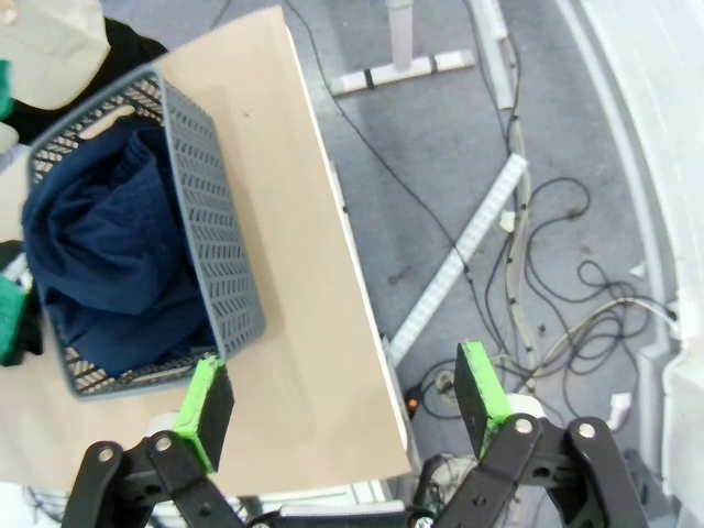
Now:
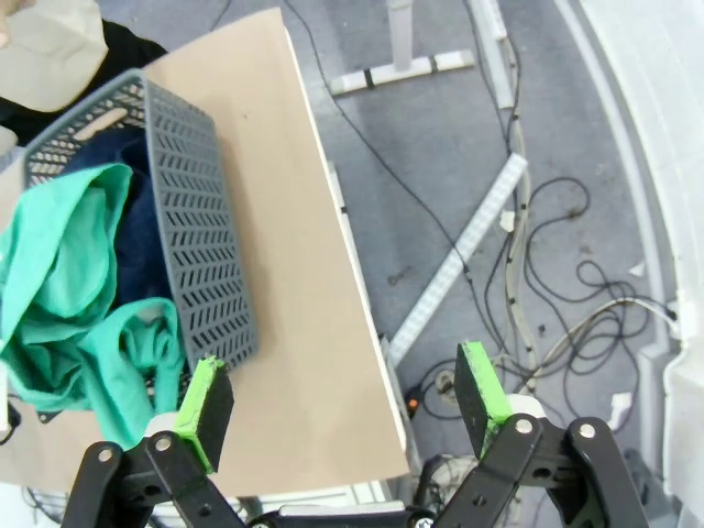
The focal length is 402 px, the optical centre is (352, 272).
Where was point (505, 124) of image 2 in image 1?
[505, 125]
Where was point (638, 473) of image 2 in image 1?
[637, 473]
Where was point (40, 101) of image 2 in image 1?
[41, 99]
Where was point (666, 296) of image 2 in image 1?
[666, 296]
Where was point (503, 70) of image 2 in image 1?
[503, 71]
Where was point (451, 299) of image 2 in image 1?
[451, 299]
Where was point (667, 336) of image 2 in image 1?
[667, 336]
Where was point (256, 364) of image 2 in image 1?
[259, 358]
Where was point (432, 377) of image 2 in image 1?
[432, 377]
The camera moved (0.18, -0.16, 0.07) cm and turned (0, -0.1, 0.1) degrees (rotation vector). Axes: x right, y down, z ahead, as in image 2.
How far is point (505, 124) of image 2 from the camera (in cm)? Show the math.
In image 1: (505, 125)
Lens distortion: too large to triangulate
Depth by eye ~ 121.3 cm
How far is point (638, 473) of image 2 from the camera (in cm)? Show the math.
In image 1: (637, 473)
Lens distortion: too large to triangulate
Depth by eye ~ 108.8 cm
